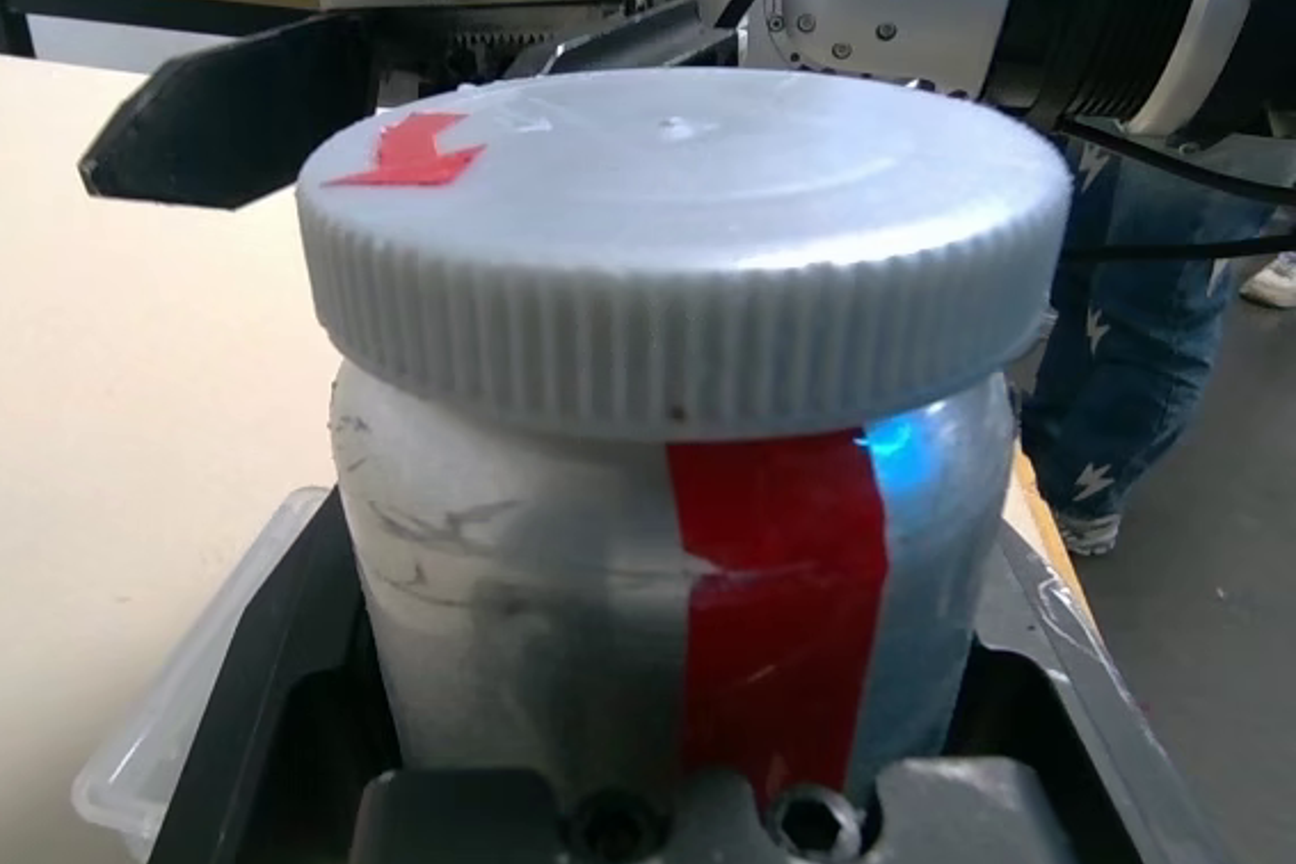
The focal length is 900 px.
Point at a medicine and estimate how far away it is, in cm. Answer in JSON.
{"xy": [673, 330], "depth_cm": 5.6}
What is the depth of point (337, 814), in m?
0.08
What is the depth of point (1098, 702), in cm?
7.3
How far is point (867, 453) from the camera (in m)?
0.06
